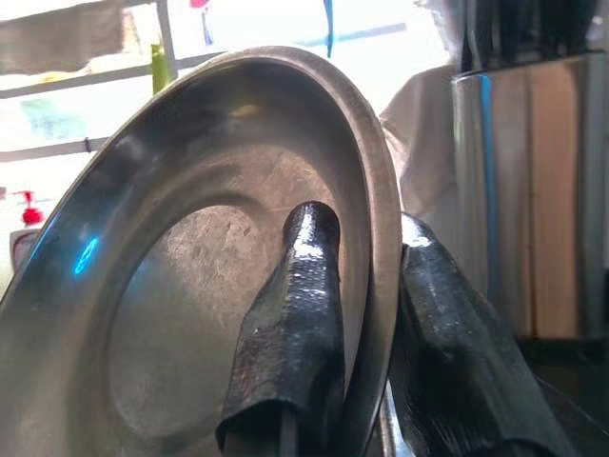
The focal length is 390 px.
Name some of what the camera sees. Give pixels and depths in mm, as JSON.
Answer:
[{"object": "plate", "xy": [182, 315], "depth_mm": 151}]

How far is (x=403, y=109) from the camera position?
16.90 inches

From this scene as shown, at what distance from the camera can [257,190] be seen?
154 mm

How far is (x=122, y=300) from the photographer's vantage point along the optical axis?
0.185 m

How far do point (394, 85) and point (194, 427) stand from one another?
1.338ft

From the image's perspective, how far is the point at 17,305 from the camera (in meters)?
0.176

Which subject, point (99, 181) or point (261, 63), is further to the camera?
point (99, 181)

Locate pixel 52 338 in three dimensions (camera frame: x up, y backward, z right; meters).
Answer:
(-0.055, -0.179, -0.118)

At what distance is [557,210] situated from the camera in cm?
29.6

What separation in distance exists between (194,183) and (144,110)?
40 mm

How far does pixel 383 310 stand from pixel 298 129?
0.091 m

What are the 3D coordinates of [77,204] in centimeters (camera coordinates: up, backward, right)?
(0.9, -19.1, -11.3)

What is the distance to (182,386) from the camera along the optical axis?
0.134 meters

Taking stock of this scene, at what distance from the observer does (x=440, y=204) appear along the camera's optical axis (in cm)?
41.4

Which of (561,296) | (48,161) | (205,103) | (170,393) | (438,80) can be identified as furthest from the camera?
(48,161)

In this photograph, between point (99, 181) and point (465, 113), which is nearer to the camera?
point (99, 181)

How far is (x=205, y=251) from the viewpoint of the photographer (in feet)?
0.524
